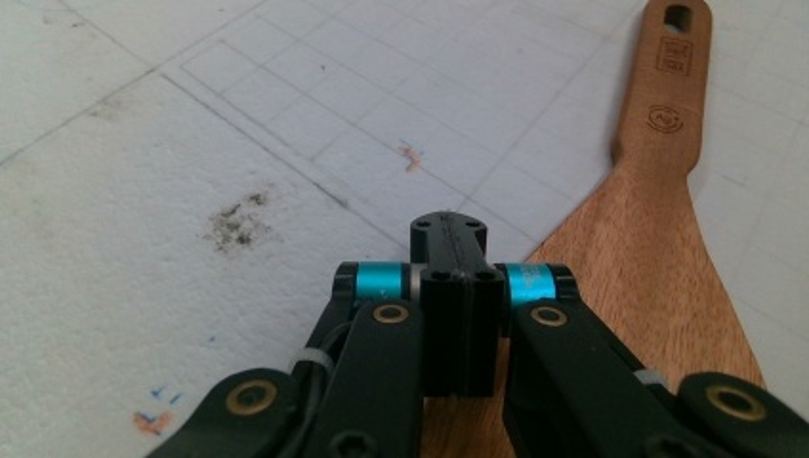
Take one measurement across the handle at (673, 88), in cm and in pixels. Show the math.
Real size: about 2.5 cm
Edge pixels: (628, 84), (704, 92)
Size in the image = sqrt((704 - 628)^2 + (92 - 84)^2) = 76 px
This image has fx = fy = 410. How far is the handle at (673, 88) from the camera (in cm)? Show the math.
Depth = focal length * real size / size in the image = 410 * 2.5 / 76 = 13.5 cm
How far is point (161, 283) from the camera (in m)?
0.108
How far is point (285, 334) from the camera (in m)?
0.102
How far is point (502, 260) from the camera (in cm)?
11.1
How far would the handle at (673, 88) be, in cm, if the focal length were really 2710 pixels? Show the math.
Depth = focal length * real size / size in the image = 2710 * 2.5 / 76 = 89.1 cm
